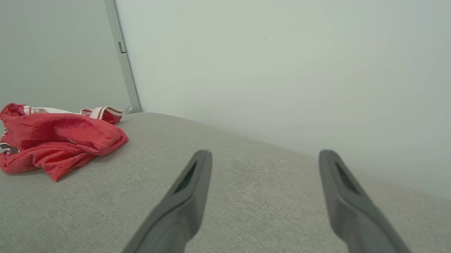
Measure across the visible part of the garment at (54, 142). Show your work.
Actual span ≈ 20.3 cm
Edges: (0, 141), (122, 145)
Span in pixels = sqrt((122 - 0)^2 + (145 - 141)^2) = 122 px
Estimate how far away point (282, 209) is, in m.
0.32
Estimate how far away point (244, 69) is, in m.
0.67
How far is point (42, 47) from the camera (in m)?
0.71
